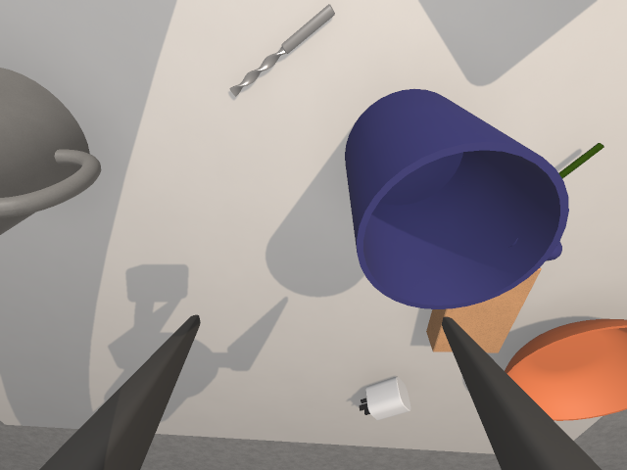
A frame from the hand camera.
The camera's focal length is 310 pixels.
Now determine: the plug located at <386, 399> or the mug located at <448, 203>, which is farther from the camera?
The plug lies farther out.

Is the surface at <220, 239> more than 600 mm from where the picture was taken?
no

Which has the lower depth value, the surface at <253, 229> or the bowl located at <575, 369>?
I'd say the surface at <253, 229>.

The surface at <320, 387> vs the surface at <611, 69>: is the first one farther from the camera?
yes

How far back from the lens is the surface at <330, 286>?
It's 298 mm away.

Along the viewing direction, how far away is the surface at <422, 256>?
I'd say 187 mm.

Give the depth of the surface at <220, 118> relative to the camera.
Depth: 212 mm.

